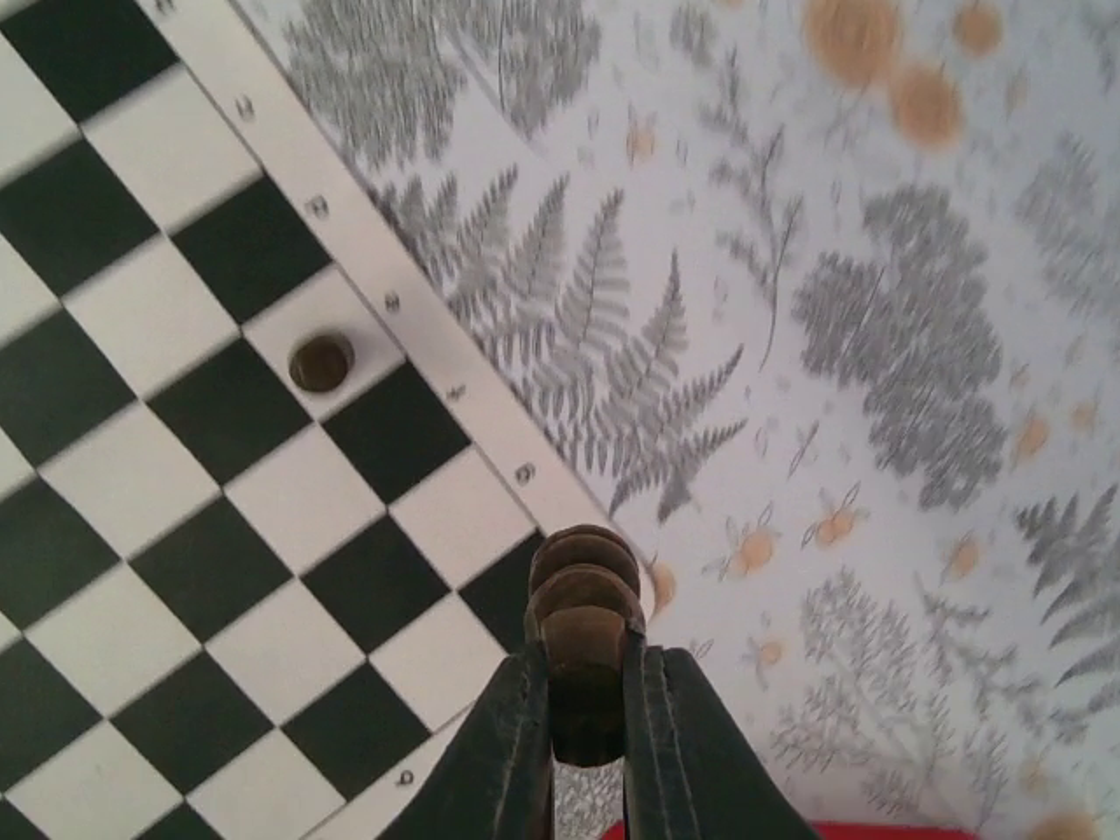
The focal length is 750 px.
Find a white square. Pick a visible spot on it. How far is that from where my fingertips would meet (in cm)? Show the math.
Where the fingertips would meet: pixel (599, 694), depth ≈ 9.5 cm
White square: pixel (165, 140), depth ≈ 22.9 cm
Ahead = object depth − fingertip depth = 22.9 − 9.5 = 13.4 cm
Right of the fingertips ≈ -13.1 cm
Down from the fingertips ≈ -12.2 cm
Distance = √(ahead² + right² + down²) = √(13.4² + (-13.1)² + (-12.2)²) = 22.4 cm
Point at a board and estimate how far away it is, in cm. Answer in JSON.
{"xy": [186, 559], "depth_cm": 24.1}
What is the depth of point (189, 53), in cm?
22.9
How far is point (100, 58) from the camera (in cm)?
22.4
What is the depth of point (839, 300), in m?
0.286
